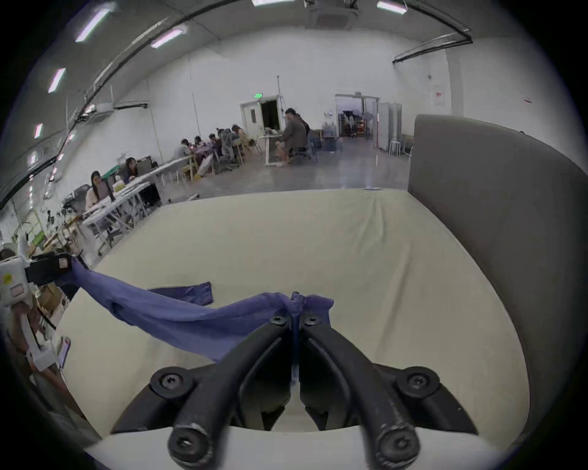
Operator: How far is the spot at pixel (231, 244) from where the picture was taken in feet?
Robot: 2.2
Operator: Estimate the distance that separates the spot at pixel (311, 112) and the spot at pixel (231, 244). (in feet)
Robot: 21.6
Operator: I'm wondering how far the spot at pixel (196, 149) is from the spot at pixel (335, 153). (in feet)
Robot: 13.6
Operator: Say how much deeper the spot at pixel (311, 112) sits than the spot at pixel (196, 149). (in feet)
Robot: 4.7
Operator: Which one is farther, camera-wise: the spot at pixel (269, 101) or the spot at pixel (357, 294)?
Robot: spot at pixel (269, 101)
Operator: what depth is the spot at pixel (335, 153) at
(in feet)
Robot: 16.5
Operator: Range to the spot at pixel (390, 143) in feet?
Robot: 16.1
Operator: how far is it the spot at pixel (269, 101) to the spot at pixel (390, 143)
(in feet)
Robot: 15.1
